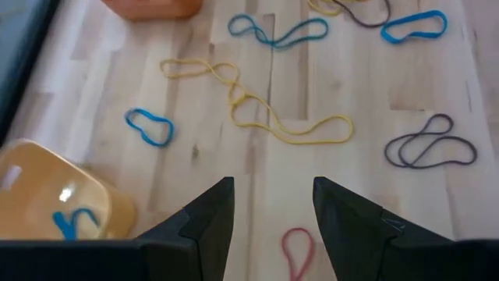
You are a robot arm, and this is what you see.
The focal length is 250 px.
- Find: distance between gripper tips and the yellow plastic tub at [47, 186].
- About 32.6cm.
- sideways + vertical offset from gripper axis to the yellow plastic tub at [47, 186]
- 26.0cm to the left, 9.9cm down.
